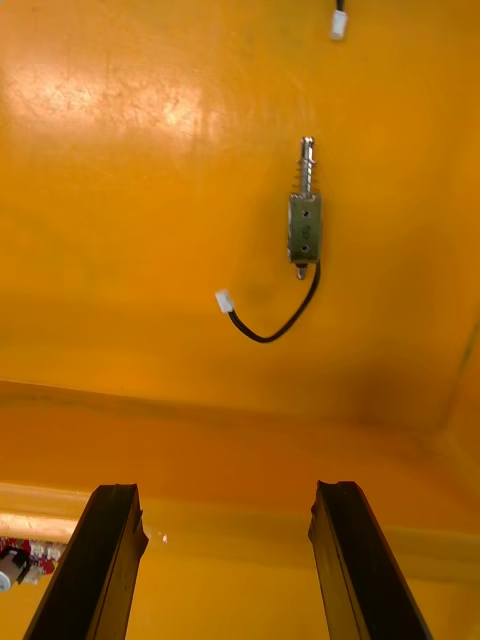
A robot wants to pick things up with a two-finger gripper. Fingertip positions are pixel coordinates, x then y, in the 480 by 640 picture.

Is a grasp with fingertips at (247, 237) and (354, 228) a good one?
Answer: Yes

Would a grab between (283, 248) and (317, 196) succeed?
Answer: No

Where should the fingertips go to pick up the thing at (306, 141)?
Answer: [[261, 211], [339, 210]]

